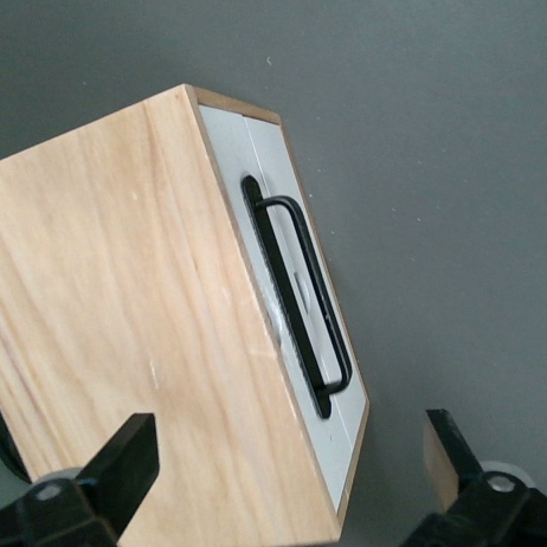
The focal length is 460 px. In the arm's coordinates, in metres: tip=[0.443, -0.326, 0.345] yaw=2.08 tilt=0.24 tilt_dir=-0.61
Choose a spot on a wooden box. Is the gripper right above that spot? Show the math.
Wooden box: at (117, 335)
Going straight down, the gripper lands at: (380, 262)
Gap right in the image ~ -0.177 m
Gap up in the image ~ -0.020 m
Image right, in the arm's axes = (cos(yaw), sin(yaw)) = (cos(2.08), sin(2.08)) = (-0.487, 0.873)
Image up, in the arm's axes = (-sin(yaw), cos(yaw)) = (-0.873, -0.487)
Move = gap right * image right + gap up * image up = -0.177 * (-0.487, 0.873) + (-0.020) * (-0.873, -0.487) = (0.104, -0.145) m
New position = tip + move = (0.443, -0.326) + (0.104, -0.145) = (0.547, -0.471) m
Length of the move = sqrt(0.104**2 + (-0.145)**2) = 0.178 m
Lined up (within 0.02 m)? 0.178 >= 0.02, so no
